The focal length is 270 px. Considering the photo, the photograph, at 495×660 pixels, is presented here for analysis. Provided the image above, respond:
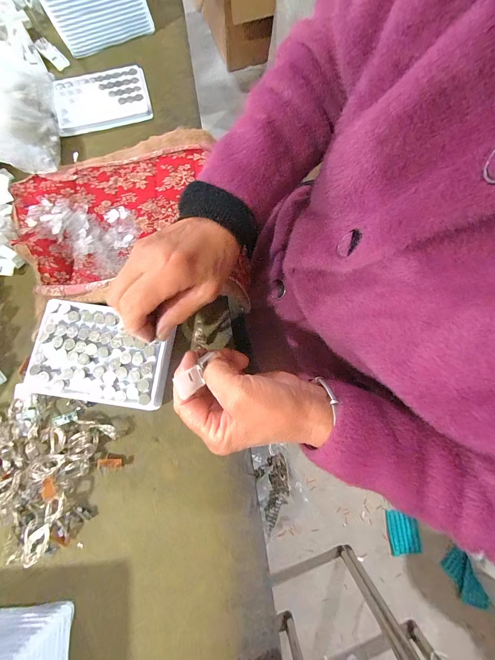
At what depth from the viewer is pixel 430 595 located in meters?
1.012

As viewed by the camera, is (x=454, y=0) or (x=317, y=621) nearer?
(x=454, y=0)

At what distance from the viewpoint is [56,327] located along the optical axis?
10.81 inches

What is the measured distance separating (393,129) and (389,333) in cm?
14.6

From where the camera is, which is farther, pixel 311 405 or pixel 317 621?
pixel 317 621

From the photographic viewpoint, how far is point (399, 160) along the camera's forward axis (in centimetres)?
19.4

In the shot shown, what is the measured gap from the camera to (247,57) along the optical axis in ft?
4.256

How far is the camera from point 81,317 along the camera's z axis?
281 millimetres

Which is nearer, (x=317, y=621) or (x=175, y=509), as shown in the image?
(x=175, y=509)

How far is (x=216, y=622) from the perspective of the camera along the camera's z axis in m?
0.271

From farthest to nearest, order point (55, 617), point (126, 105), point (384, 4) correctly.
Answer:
point (126, 105)
point (55, 617)
point (384, 4)

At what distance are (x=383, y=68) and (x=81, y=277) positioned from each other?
1.129 ft

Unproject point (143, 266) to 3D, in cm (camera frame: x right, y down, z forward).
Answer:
(-8.1, -5.0, 20.4)

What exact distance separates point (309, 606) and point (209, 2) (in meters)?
2.333

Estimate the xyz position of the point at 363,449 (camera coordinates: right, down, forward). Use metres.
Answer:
(0.089, 0.091, 0.225)

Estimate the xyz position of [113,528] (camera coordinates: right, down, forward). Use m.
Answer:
(-0.136, 0.197, 0.282)

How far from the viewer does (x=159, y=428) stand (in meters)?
0.296

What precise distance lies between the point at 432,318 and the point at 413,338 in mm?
18

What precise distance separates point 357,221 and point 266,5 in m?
1.612

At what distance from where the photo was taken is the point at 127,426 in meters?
0.297

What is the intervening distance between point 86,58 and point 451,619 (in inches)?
68.08

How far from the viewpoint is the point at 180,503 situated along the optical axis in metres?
0.284

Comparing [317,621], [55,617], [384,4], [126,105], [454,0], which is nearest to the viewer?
[454,0]
